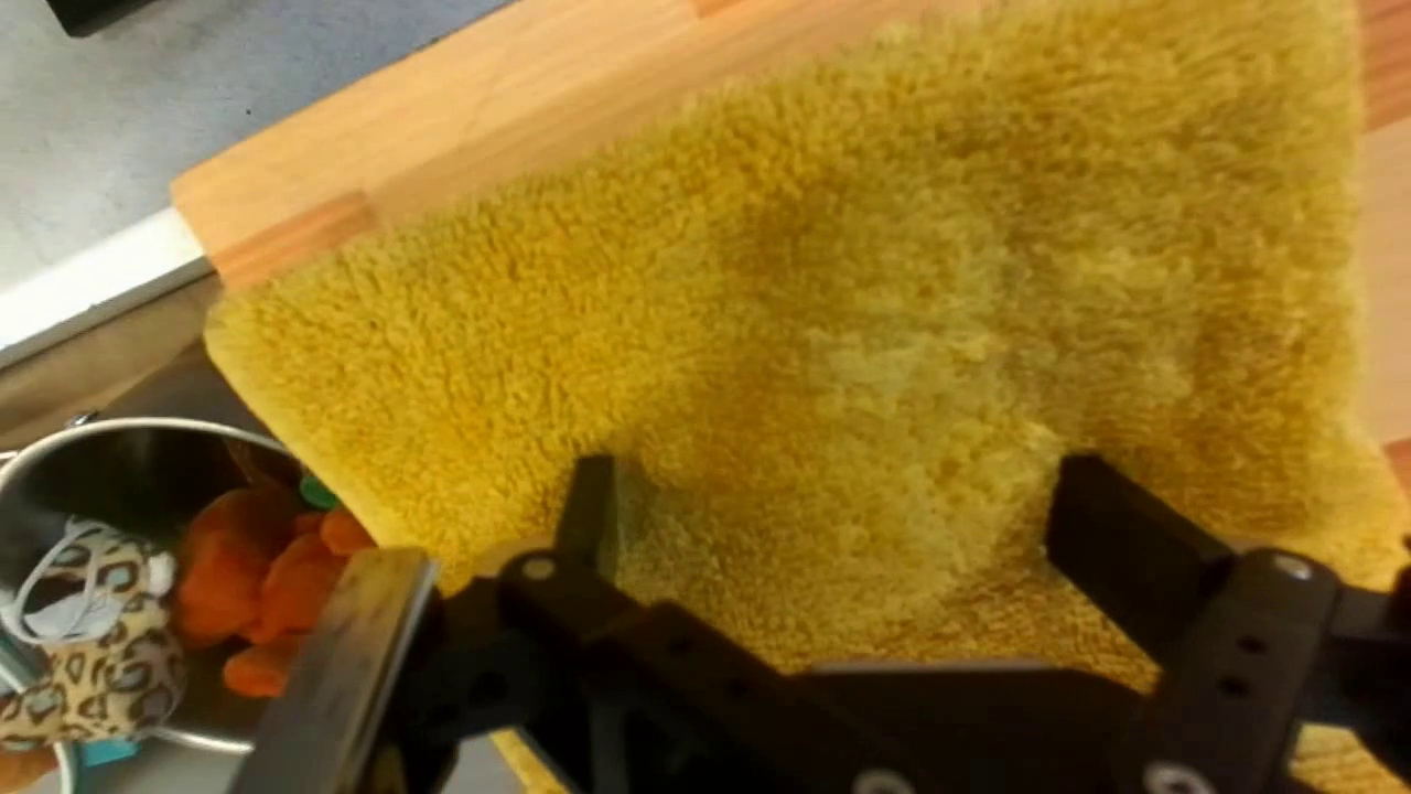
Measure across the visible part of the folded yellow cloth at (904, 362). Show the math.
Actual size ≈ 19.0 cm
Endpoints: (269, 428), (1357, 316)
Size in the image = sqrt((1357 - 269)^2 + (428 - 316)^2) = 1094 px
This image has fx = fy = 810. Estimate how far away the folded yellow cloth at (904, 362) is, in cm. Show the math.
Distance = focal length * actual size / size in the image = 810 * 19.0 / 1094 = 14.1 cm
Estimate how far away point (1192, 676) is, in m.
0.086
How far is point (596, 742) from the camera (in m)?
0.096
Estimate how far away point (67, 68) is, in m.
0.722
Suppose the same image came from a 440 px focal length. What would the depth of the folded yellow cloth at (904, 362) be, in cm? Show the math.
Distance = focal length * actual size / size in the image = 440 * 19.0 / 1094 = 7.6 cm
